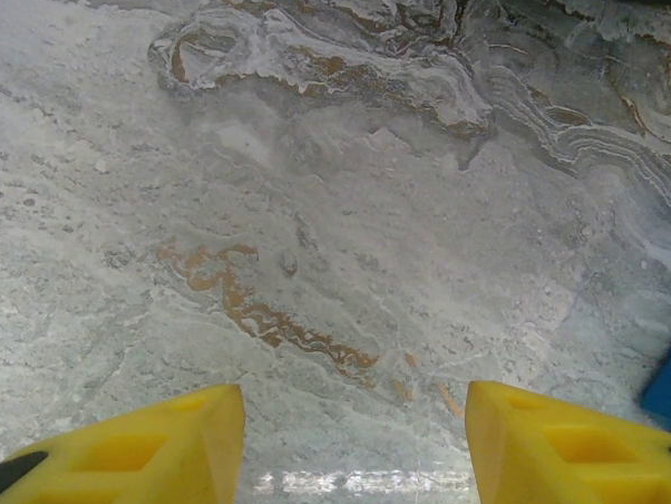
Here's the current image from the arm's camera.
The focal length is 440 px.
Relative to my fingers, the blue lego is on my right.
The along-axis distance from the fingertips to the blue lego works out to 3 centimetres.
